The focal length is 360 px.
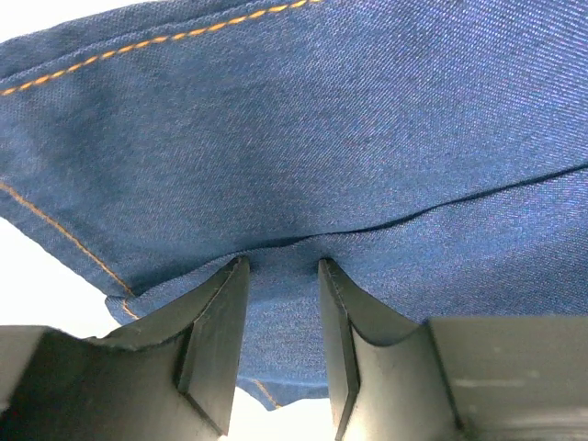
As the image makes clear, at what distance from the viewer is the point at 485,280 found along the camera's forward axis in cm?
15.1

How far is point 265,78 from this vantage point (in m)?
0.10

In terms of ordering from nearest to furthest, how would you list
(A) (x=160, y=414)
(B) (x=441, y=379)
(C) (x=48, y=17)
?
1. (B) (x=441, y=379)
2. (A) (x=160, y=414)
3. (C) (x=48, y=17)

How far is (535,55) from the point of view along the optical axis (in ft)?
0.32

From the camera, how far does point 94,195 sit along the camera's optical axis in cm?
12.6

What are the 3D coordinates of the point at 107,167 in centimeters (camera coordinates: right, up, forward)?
(-6.3, 1.8, 11.9)

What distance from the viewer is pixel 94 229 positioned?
0.446ft

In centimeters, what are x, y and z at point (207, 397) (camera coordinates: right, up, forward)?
(-2.1, -4.1, 8.3)

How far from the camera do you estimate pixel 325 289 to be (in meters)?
0.11

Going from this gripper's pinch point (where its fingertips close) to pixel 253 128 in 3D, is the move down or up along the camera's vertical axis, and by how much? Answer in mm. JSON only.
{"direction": "up", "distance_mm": 45}

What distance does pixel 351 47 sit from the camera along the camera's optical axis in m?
0.10

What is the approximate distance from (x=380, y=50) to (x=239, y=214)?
6.9 cm

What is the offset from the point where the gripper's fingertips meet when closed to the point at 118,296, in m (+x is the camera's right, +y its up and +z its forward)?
(-0.074, -0.017, 0.010)

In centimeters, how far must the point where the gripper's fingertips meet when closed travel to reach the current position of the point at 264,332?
4.2

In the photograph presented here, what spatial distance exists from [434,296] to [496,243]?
35 millimetres

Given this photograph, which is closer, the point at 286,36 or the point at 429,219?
the point at 286,36

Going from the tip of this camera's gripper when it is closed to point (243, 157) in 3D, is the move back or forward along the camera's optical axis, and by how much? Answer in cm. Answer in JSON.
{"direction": "back", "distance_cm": 3.6}

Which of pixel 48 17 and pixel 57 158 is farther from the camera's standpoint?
pixel 57 158

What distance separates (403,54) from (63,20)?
90 millimetres

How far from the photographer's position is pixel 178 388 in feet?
0.22

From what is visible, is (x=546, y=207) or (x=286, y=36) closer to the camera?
(x=286, y=36)

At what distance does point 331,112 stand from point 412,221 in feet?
0.17

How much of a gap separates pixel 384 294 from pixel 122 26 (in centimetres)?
13.4

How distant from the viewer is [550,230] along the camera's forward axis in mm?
132

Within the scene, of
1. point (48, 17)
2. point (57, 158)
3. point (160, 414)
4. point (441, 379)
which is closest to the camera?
point (441, 379)

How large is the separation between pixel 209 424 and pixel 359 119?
0.09m

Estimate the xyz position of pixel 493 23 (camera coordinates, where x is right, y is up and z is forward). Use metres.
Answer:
(0.051, 0.051, 0.092)
